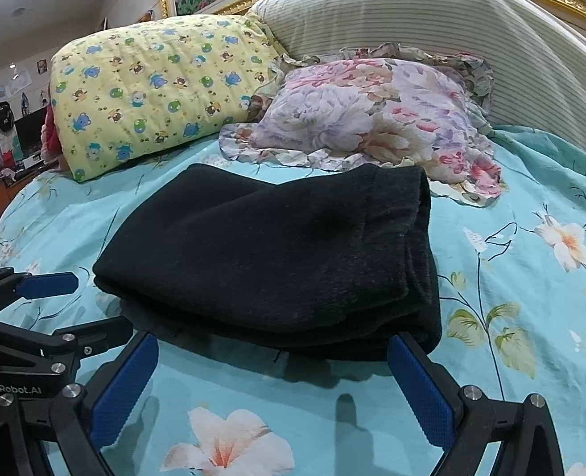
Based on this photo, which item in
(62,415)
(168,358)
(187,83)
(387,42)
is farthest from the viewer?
(187,83)

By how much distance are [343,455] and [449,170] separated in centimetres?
34.8

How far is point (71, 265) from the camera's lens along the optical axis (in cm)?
24.0

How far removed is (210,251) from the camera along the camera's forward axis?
0.566ft

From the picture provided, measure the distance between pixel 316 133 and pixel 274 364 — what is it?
356mm

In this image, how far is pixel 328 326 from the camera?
0.129 metres

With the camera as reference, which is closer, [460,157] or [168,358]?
[168,358]

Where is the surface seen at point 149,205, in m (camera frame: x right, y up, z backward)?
(-0.124, 0.030, -0.215)

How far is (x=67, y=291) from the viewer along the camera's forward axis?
0.562 ft

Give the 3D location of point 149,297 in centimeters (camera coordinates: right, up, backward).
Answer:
(-9.5, -3.9, -16.2)

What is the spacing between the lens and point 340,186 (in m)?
0.166

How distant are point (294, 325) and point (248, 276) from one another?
0.041m

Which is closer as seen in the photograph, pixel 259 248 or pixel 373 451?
pixel 373 451

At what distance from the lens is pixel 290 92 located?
453mm

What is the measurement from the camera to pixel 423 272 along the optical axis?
0.131 meters

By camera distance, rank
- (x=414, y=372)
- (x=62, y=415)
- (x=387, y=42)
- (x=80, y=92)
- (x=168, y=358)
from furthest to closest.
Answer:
(x=387, y=42), (x=80, y=92), (x=168, y=358), (x=414, y=372), (x=62, y=415)

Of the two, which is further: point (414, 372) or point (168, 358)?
point (168, 358)

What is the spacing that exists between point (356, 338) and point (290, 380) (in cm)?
4.7

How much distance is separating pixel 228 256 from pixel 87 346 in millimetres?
101

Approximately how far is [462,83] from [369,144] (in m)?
0.220

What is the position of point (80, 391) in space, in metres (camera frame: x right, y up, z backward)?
(-0.065, -0.047, -0.056)

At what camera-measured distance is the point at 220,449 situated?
0.109m

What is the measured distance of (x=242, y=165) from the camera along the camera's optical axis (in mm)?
429
